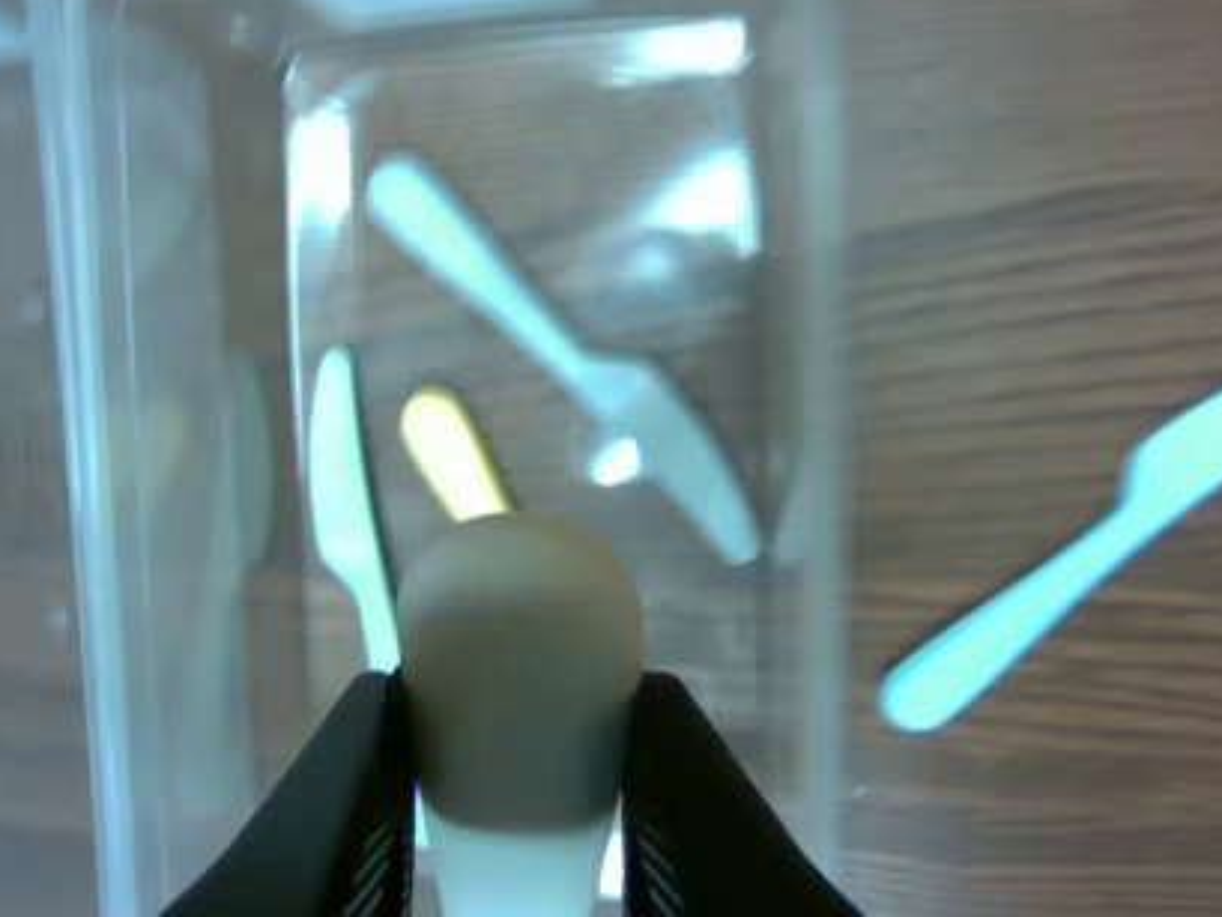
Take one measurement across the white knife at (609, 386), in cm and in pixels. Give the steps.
Physical size ≈ 17.2 cm
Edge pixels: (378, 165), (758, 528)
Apparent size = √((758 - 378)² + (528 - 165)²) = 526 px
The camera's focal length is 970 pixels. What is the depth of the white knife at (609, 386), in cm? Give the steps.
Depth = focal length · physical size / apparent size = 970 · 17.2 / 526 = 31.7 cm
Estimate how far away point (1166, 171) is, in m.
0.277
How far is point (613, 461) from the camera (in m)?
0.320
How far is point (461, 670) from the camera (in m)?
0.086
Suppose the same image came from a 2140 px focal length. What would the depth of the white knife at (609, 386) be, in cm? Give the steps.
Depth = focal length · physical size / apparent size = 2140 · 17.2 / 526 = 70.0 cm
